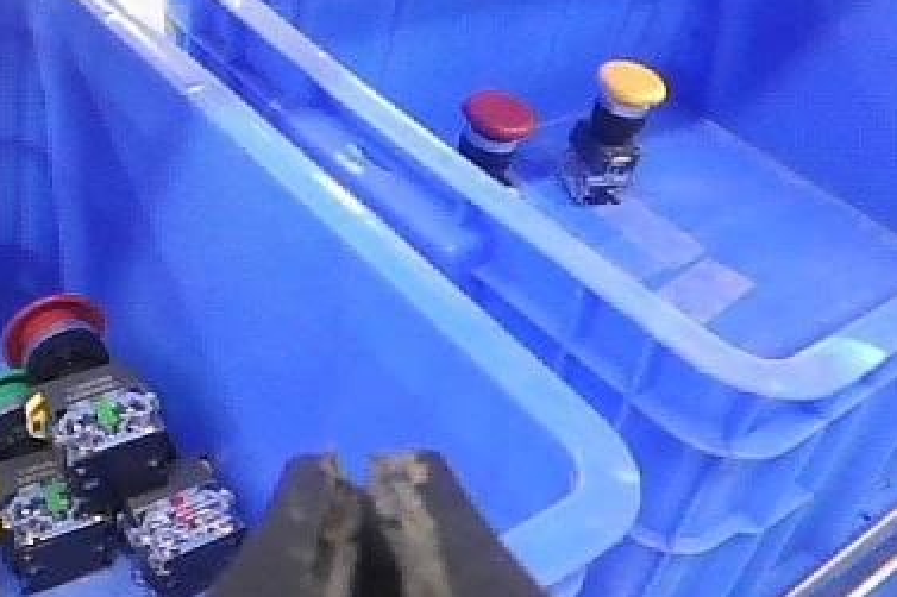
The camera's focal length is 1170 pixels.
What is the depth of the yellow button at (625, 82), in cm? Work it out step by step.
Physical size: about 3.7 cm
Opposite edges: (601, 74), (666, 96)
Size in the image = sqrt((666 - 601)^2 + (96 - 74)^2) = 69 px
Distance from the camera = focal length * physical size / size in the image = 1170 * 3.7 / 69 = 62.7 cm
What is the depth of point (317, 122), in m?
0.417
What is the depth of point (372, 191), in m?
0.395
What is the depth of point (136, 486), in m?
0.406
